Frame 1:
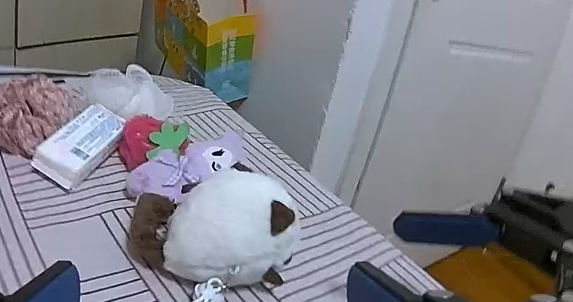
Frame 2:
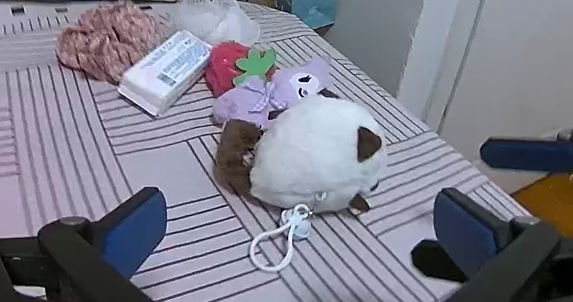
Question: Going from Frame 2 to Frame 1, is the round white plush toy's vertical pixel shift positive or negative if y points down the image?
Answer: Positive

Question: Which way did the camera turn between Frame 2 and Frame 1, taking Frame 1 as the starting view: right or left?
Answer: Left

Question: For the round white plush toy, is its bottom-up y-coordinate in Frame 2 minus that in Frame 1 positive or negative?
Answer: Positive

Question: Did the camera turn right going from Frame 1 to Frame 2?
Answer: No

